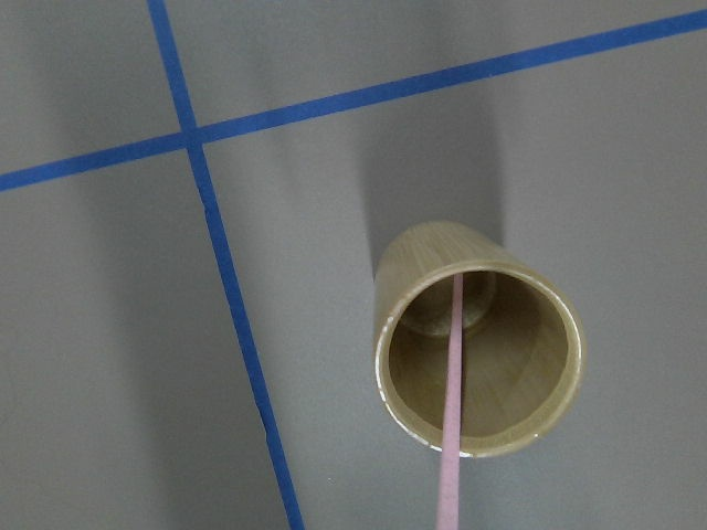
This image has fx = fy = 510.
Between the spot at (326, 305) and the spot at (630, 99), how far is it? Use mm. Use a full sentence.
Between the spot at (630, 99) and the spot at (326, 305), the distance is 220 mm.
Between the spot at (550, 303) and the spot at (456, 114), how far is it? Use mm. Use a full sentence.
Between the spot at (456, 114) and the spot at (550, 303), the distance is 148 mm.
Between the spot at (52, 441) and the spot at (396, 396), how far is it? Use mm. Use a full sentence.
Between the spot at (396, 396) and the spot at (52, 441), the distance is 286 mm.
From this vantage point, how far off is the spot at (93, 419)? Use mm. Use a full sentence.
The distance between the lens and the spot at (93, 419) is 354 mm.
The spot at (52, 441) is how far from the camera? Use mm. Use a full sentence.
The spot at (52, 441) lies at roughly 359 mm from the camera.
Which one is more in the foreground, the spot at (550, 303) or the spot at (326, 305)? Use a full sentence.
Of the two, the spot at (550, 303) and the spot at (326, 305), the one nearest the camera is the spot at (550, 303).
